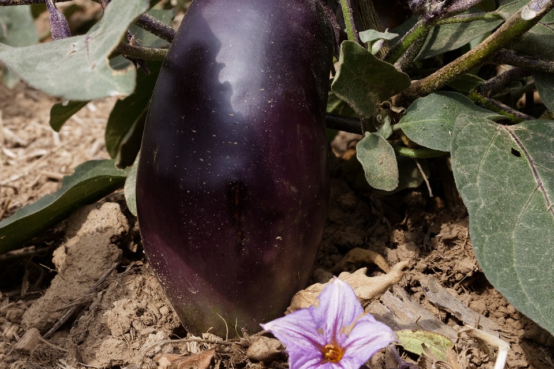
What's the distance between the purple flower at (329,340) and the fallen dry leaf at (355,282)? Roughly is fine.
Answer:
5 cm
Camera-to-purple flower at (329,340) range? Roughly is fine.
Answer:
45 cm
